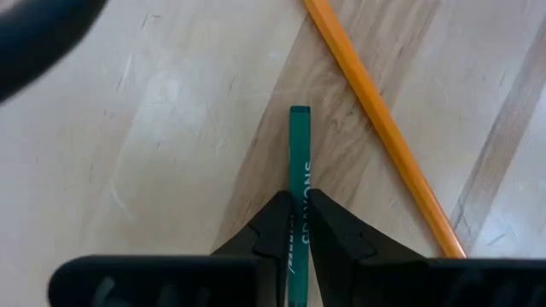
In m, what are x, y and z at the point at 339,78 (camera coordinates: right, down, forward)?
(0.022, -0.026, 0.093)

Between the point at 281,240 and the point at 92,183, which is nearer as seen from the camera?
the point at 281,240

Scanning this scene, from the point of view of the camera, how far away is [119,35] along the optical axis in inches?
3.43

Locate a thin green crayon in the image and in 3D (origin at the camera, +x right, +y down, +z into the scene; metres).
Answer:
(298,162), at (0.008, 0.002, 0.092)

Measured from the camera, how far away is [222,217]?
0.097m

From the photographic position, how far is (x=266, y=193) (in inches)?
3.80

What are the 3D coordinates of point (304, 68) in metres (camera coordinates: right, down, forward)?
(0.010, -0.029, 0.092)

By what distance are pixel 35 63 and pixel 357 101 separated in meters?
0.105

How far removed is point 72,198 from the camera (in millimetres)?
93

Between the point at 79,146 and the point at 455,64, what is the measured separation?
130mm

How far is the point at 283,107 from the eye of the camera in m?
0.093

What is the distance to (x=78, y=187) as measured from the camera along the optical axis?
92mm

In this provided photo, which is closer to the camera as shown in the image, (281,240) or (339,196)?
(281,240)

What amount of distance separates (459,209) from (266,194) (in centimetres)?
7.2

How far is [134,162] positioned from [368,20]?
91mm

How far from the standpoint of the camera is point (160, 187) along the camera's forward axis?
0.308 ft

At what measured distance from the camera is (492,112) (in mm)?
98
